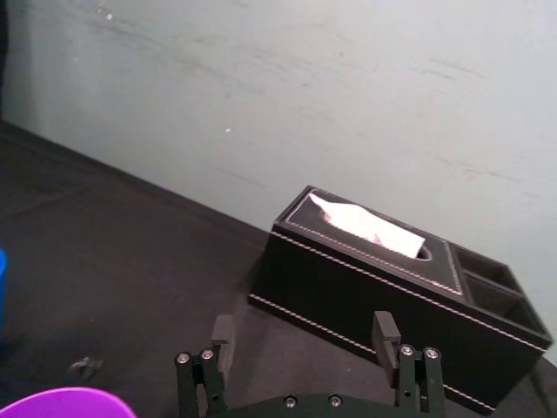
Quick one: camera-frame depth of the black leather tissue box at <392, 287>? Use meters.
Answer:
0.285 m
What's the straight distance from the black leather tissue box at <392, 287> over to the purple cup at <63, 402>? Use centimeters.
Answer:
23.2 cm
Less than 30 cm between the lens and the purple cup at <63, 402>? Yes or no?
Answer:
yes
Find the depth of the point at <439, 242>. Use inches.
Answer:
14.4 in
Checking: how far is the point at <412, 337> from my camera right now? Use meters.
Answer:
0.295 m
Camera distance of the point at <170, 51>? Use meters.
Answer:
0.702 m
